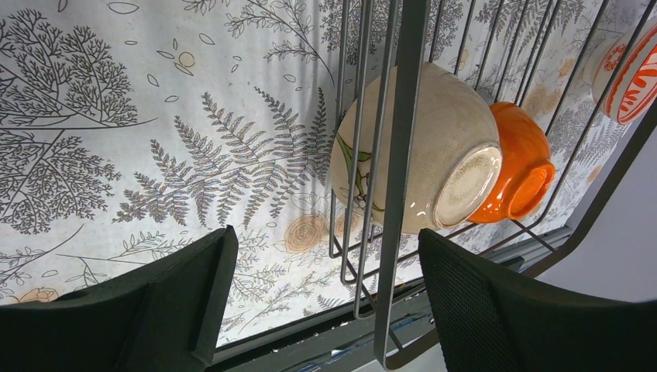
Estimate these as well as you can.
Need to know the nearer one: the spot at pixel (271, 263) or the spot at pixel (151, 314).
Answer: The spot at pixel (151, 314).
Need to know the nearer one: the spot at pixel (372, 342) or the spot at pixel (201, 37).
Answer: The spot at pixel (201, 37).
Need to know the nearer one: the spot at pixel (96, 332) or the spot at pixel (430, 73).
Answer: The spot at pixel (96, 332).
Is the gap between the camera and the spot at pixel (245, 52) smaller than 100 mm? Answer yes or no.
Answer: No.
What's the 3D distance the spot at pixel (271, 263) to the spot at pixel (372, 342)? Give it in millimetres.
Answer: 260 mm.
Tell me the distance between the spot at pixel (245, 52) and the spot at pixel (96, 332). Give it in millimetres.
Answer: 155 mm.
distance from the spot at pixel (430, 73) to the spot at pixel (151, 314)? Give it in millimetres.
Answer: 185 mm.
